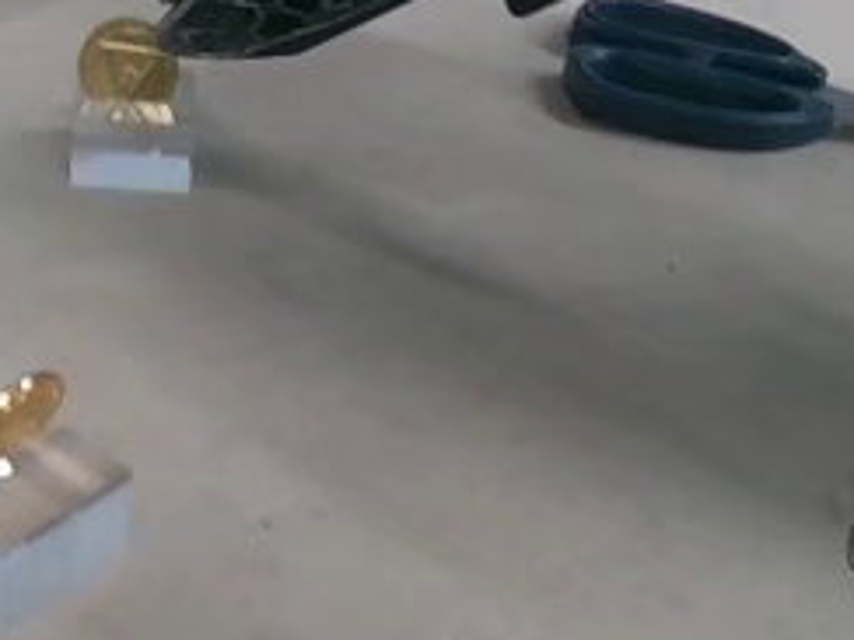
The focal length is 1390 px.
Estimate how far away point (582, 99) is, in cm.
37.5
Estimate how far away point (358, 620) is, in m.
0.229
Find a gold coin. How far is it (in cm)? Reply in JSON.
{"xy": [124, 64], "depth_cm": 31.5}
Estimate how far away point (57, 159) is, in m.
0.330
